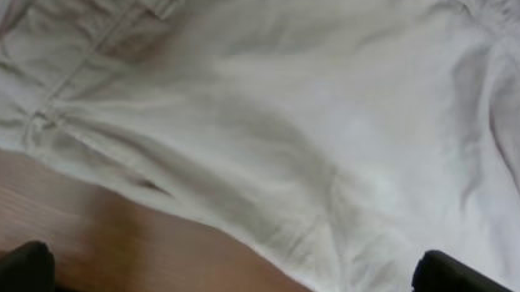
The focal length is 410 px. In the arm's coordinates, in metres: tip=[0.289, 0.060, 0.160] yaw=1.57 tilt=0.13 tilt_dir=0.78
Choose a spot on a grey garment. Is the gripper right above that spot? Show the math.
Grey garment: pixel (278, 63)
Where the gripper would land: (209, 28)
Offset right in the picture ≈ 0.043 m
Offset up in the picture ≈ -0.024 m
Picture right, in the arm's axes = (cos(yaw), sin(yaw)) = (cos(1.57), sin(1.57)) = (0.001, 1.000)
Picture up, in the arm's axes = (-sin(yaw), cos(yaw)) = (-1.000, 0.001)
Move = offset right × picture right + offset up × picture up = 0.043 × (0.001, 1.000) + (-0.024) × (-1.000, 0.001) = (0.024, 0.043) m
Target = tip + move = (0.289, 0.060) + (0.024, 0.043) = (0.313, 0.103) m
Length of the move = √(0.024² + 0.043²) = 0.049 m
Lined up (within 0.02 m)? 0.049 ≥ 0.02, so no
